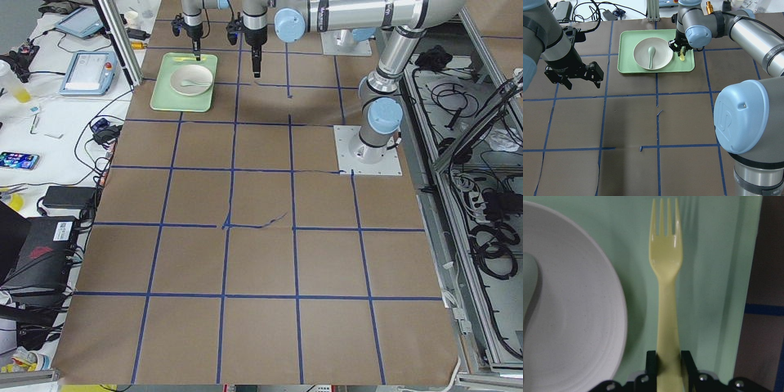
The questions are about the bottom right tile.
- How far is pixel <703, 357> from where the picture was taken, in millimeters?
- 187 mm
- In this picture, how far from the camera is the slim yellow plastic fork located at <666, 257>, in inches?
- 6.7 in
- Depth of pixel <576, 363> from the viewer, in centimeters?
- 18.7 cm
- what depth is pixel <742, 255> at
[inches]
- 6.9 in
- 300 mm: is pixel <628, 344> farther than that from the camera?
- no
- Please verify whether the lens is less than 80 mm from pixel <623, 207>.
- no
